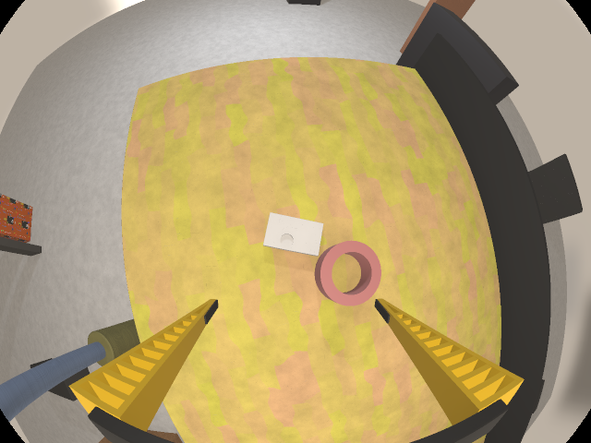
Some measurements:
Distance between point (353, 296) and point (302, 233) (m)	0.15 metres
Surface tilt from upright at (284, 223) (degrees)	90 degrees
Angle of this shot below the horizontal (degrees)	76 degrees
